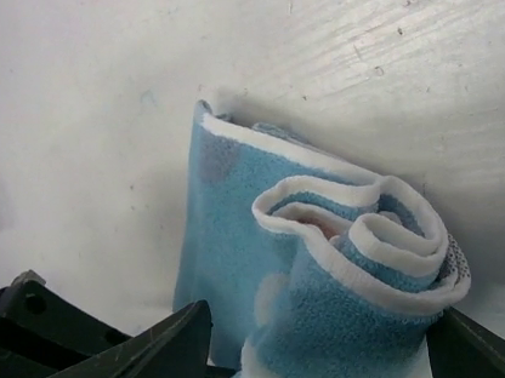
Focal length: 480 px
Prompt: L/R offset to the light blue towel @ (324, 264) from the tips (cm)?
Response: right: 0.2

Prompt: Estimate how far from the lens the light blue towel is. (Unit: cm) Leave out the unit.
Response: 13.0

